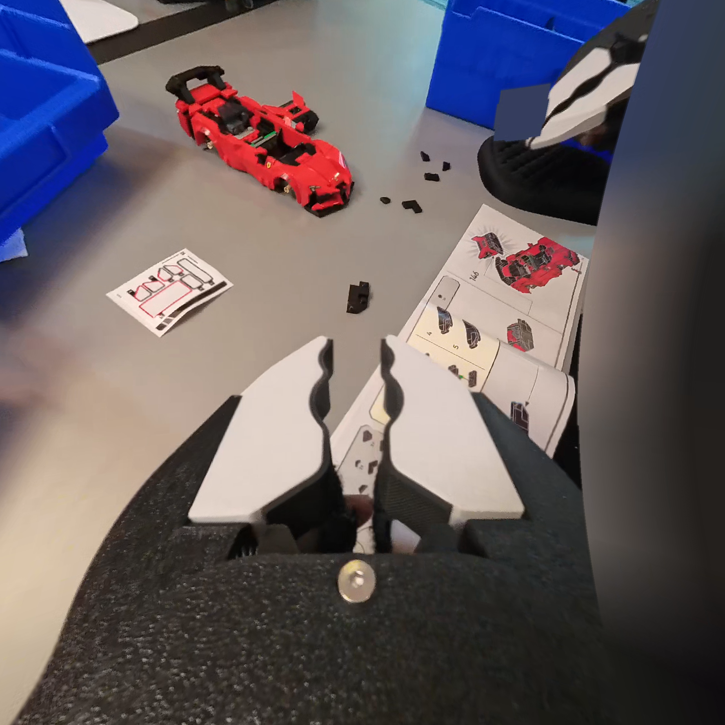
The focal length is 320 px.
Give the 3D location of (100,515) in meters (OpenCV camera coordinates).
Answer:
(-0.136, 0.079, 0.162)

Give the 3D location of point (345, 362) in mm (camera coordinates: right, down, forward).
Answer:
(-12, 0, 229)

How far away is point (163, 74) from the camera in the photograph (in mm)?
350

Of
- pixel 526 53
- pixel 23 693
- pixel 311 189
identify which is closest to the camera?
pixel 23 693

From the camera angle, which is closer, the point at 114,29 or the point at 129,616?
the point at 129,616

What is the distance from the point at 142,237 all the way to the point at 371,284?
185mm

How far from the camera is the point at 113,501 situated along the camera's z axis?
0.17m

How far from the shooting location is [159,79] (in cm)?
34.6

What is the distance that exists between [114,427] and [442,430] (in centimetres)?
19.4

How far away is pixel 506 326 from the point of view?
26.8 cm

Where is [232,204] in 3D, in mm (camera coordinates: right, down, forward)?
(-116, -141, 280)

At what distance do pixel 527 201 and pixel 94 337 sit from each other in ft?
1.38

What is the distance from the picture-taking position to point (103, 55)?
34.5 centimetres

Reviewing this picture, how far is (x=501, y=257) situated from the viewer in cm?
31.3

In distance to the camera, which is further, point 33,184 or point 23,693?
point 33,184

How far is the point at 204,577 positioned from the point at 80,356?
0.21 meters

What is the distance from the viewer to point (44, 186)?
0.729ft

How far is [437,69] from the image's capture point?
38.6cm

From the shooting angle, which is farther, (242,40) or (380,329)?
(242,40)

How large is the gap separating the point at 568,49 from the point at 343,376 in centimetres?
43.1

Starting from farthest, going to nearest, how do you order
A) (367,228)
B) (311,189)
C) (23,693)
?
(367,228) → (311,189) → (23,693)

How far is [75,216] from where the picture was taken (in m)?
0.24

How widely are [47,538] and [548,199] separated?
48.8 cm
